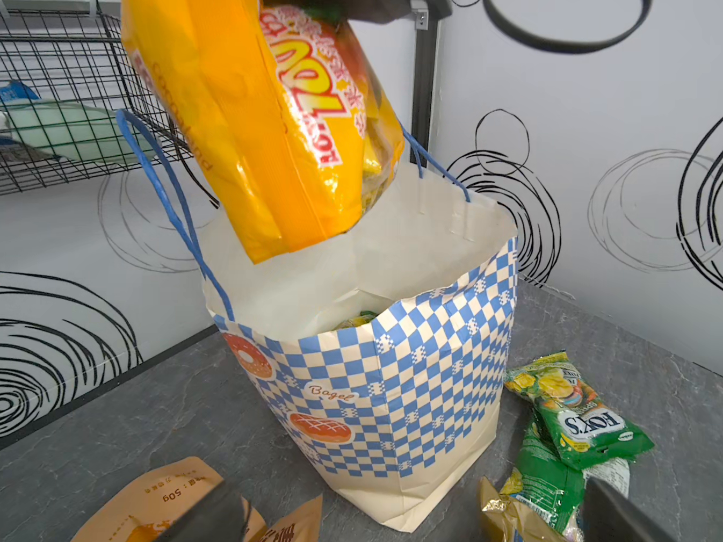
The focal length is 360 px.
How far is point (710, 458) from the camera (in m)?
0.458
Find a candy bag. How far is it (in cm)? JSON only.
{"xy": [591, 434], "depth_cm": 42.3}
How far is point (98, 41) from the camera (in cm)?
34.7
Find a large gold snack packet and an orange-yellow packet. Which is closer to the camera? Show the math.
Large gold snack packet: at (523, 539), depth ≈ 31.5 cm
Orange-yellow packet: at (262, 78), depth ≈ 13.9 cm
Compare the depths: 13.9 < 31.5
Closer: orange-yellow packet
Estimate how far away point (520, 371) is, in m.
0.511
